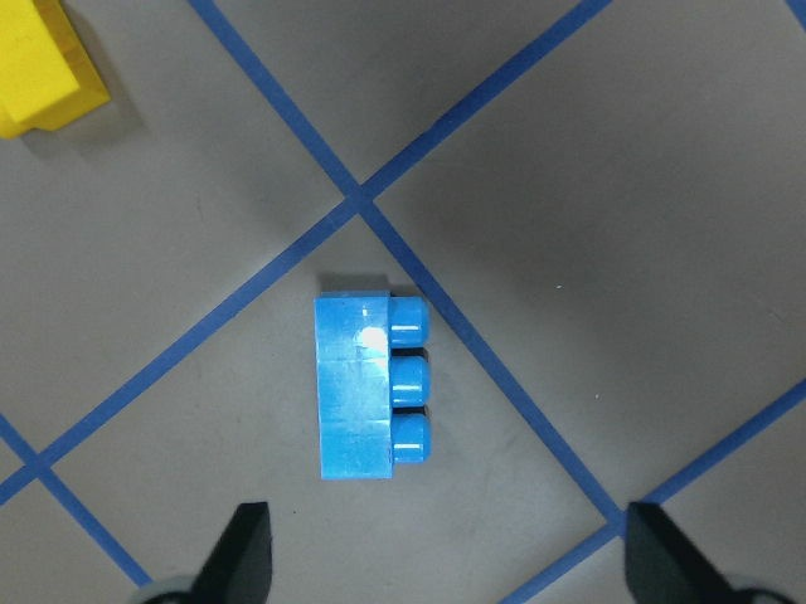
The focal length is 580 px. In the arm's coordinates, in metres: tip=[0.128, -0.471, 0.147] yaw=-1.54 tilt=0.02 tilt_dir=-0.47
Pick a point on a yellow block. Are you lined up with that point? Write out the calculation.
Yellow block: at (52, 84)
Spot straight below the gripper: (429, 388)
Gap right in the picture ≈ -0.178 m
Gap up in the picture ≈ 0.155 m
Picture right, in the arm's axes = (cos(yaw), sin(yaw)) = (cos(-1.54), sin(-1.54)) = (0.031, -1.000)
Picture up, in the arm's axes = (-sin(yaw), cos(yaw)) = (1.000, 0.031)
Move = gap right * picture right + gap up * picture up = -0.178 * (0.031, -1.000) + 0.155 * (1.000, 0.031) = (0.149, 0.183) m
Goal = tip + move = (0.128, -0.471) + (0.149, 0.183) = (0.277, -0.288) m
Length of the move = sqrt(0.149^2 + 0.183^2) = 0.236 m
Lined up (within 0.02 m)? 0.236 >= 0.02, so no
